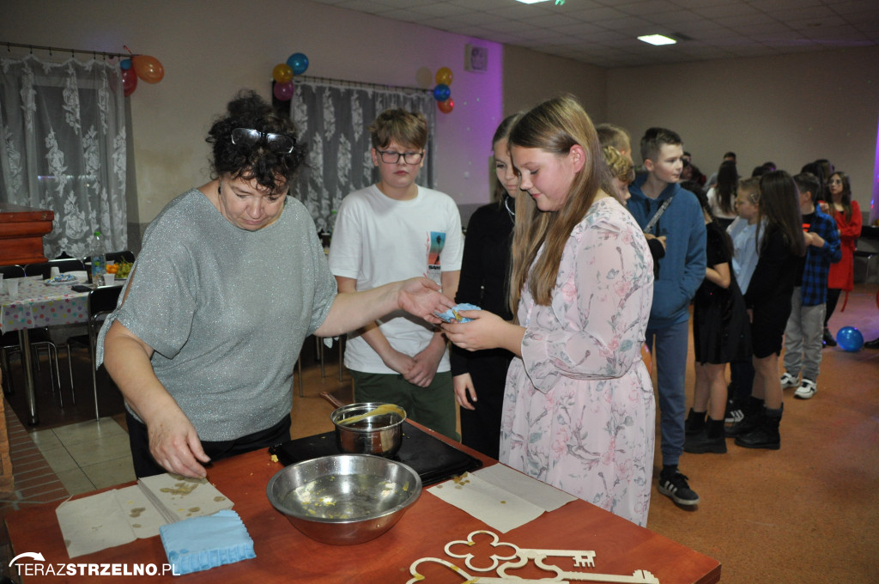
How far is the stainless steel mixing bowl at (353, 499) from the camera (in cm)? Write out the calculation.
Endpoints: (266, 493), (421, 493)
Actual size ≈ 28.9 cm
Size in the image = 421 - 266 = 155 px
Focal length ≈ 640 px
Distance from the camera = focal length * actual size / size in the image = 640 * 28.9 / 155 = 119.3 cm
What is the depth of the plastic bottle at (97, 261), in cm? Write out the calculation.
Endpoints: (97, 229), (99, 286)
Actual size ≈ 36.3 cm
Size in the image = sqrt((99 - 97)^2 + (286 - 229)^2) = 57 px
Distance from the camera = focal length * actual size / size in the image = 640 * 36.3 / 57 = 407.6 cm
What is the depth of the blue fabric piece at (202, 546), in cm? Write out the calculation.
Endpoints: (165, 552), (247, 531)
Actual size ≈ 14.2 cm
Size in the image = sqrt((247 - 165)^2 + (552 - 531)^2) = 85 px
Distance from the camera = focal length * actual size / size in the image = 640 * 14.2 / 85 = 106.9 cm
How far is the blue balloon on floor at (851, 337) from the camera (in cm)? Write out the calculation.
Endpoints: (836, 339), (863, 339)
Actual size ≈ 23.4 cm
Size in the image = 863 - 836 = 27 px
Distance from the camera = focal length * actual size / size in the image = 640 * 23.4 / 27 = 554.7 cm
